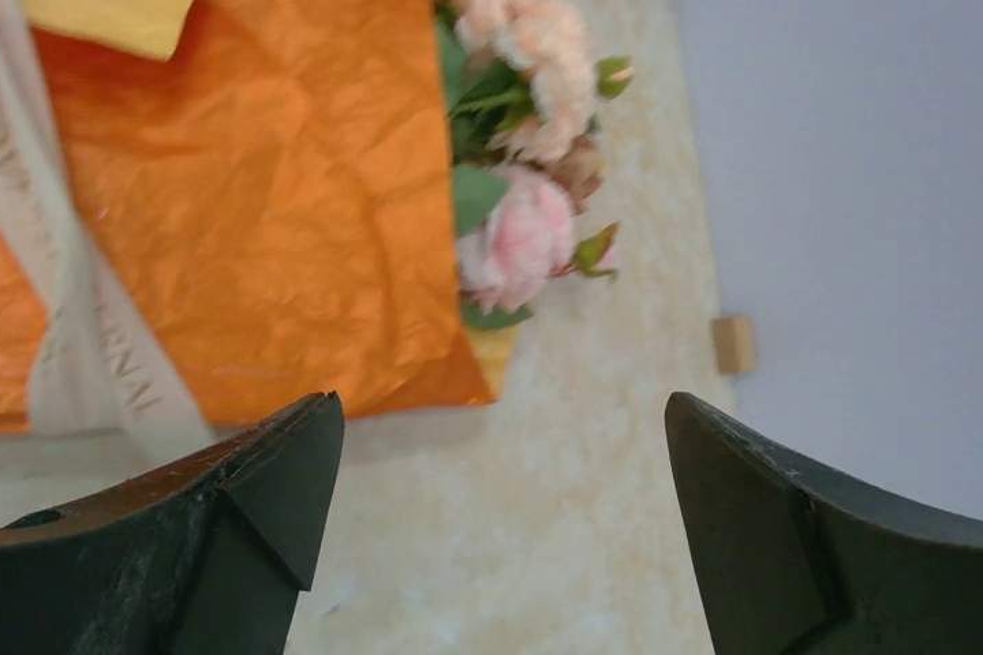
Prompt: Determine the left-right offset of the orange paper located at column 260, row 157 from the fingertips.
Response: Left 10.6 cm.

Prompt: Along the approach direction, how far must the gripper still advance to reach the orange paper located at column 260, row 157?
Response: 14.1 cm.

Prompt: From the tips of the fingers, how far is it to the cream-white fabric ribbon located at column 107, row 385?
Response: 15.3 cm.

